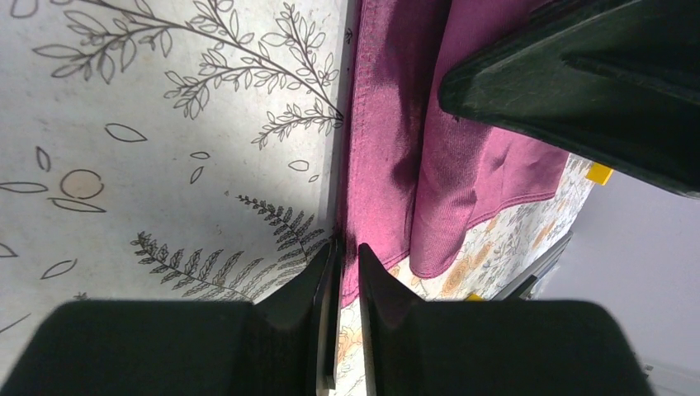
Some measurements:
Sideways move to line up with the cloth at pixel (441, 181), please. Use cm. Number only. Use signs: + is right.
+3.7
If the hand keeps moving straight where it points, how far until the fingertips are level with the cloth at pixel (441, 181)? Use cm. Number only.
1.3
